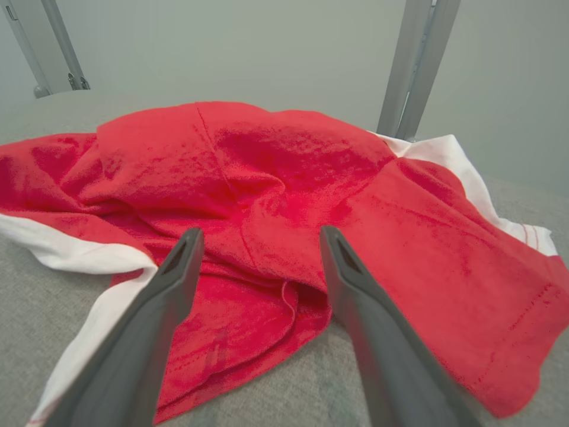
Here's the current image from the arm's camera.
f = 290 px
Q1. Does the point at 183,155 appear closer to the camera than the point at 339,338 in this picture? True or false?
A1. false

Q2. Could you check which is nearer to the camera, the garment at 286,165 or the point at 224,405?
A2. Pretty sure it's the point at 224,405.

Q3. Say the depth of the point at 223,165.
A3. Roughly 16.9 cm.

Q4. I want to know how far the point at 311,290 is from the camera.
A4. Approximately 15.5 cm.

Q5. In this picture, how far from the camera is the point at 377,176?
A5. 19.2 cm.

